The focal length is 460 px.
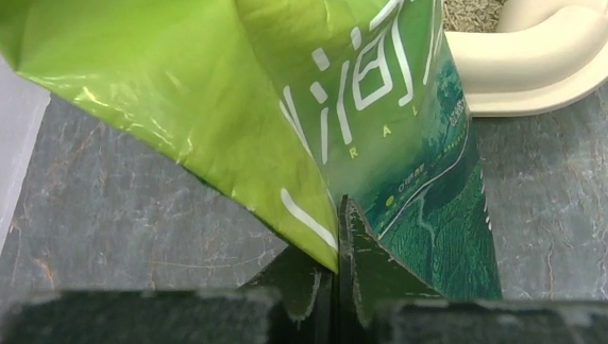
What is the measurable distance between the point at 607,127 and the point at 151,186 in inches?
15.45

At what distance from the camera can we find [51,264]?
494 mm

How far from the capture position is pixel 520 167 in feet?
1.030

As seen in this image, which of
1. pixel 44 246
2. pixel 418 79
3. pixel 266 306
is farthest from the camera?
pixel 44 246

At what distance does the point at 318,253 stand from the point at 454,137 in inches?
4.84

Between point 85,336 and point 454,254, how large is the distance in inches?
7.73

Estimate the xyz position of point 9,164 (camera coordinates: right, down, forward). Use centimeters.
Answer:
(-33.0, -1.0, 54.3)

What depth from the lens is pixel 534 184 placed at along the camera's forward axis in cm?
30.8

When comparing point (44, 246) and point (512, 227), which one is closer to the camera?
point (512, 227)

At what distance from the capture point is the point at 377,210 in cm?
16.1

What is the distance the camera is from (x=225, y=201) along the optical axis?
16.46 inches

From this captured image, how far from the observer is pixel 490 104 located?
0.250 m

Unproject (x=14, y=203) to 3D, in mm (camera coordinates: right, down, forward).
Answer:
(-321, 34, 540)

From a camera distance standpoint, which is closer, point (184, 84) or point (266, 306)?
point (266, 306)

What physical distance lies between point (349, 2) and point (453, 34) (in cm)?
14.0

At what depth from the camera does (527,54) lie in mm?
230

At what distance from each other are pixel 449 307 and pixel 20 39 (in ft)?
0.260

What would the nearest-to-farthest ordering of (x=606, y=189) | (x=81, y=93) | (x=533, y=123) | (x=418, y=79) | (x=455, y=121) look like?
1. (x=81, y=93)
2. (x=418, y=79)
3. (x=455, y=121)
4. (x=606, y=189)
5. (x=533, y=123)

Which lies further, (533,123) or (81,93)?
(533,123)

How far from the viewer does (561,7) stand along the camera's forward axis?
0.228 m

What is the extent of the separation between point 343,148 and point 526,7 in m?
0.183

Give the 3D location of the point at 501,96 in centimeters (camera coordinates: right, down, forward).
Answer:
(11.1, -4.3, 24.8)

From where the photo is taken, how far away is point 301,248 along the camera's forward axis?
3.77 inches
